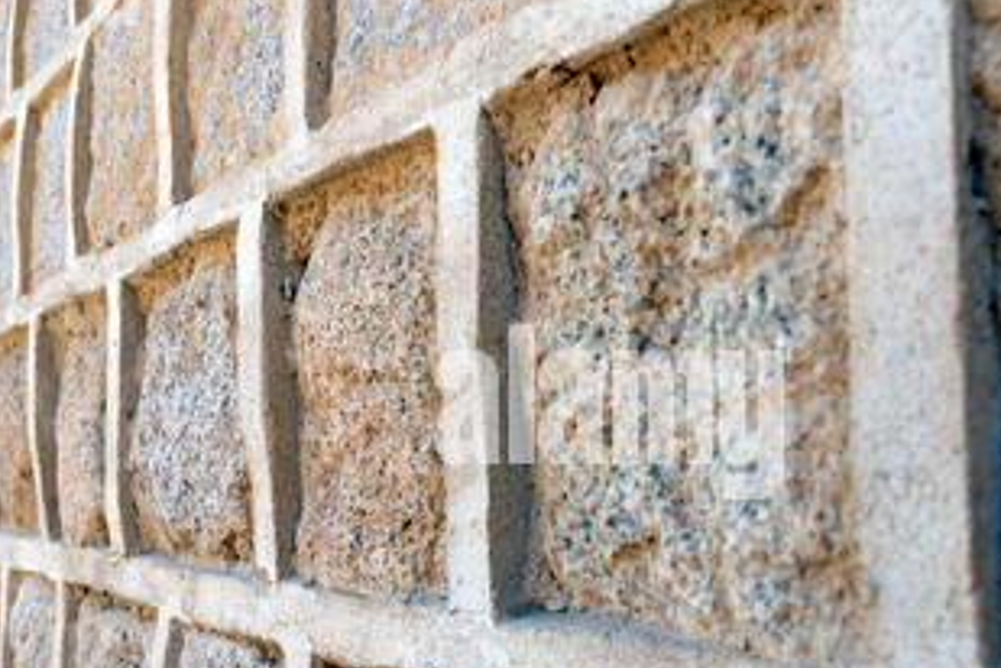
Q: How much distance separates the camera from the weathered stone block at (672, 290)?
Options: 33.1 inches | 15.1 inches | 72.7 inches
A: 15.1 inches
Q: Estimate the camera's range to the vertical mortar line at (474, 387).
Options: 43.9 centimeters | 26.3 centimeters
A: 43.9 centimeters
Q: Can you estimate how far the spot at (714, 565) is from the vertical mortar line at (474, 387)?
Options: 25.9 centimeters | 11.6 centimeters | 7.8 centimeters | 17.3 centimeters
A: 11.6 centimeters
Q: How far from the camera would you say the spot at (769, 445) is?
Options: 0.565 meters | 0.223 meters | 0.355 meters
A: 0.355 meters
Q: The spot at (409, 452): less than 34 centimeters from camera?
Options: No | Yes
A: No
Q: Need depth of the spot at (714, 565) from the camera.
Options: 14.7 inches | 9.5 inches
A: 14.7 inches
